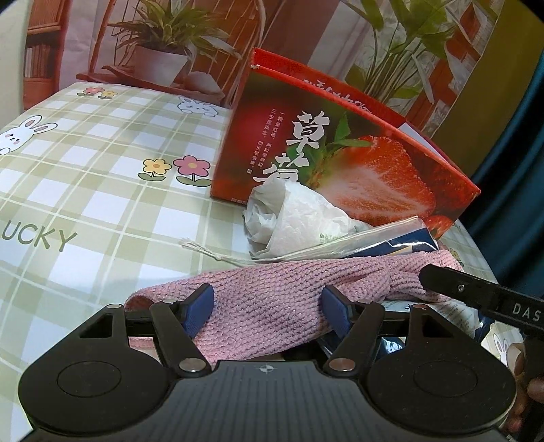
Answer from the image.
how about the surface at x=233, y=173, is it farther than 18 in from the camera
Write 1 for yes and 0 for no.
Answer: 0
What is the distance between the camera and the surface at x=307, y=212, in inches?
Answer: Somewhere near 7.2 in.
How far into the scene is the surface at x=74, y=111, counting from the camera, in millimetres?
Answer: Roughly 256 mm from the viewpoint.
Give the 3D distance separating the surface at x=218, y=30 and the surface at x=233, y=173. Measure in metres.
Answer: My estimate is 0.429 m.
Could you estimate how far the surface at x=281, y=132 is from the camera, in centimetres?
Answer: About 19.1 cm.
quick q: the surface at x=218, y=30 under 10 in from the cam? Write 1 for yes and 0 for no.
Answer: 0
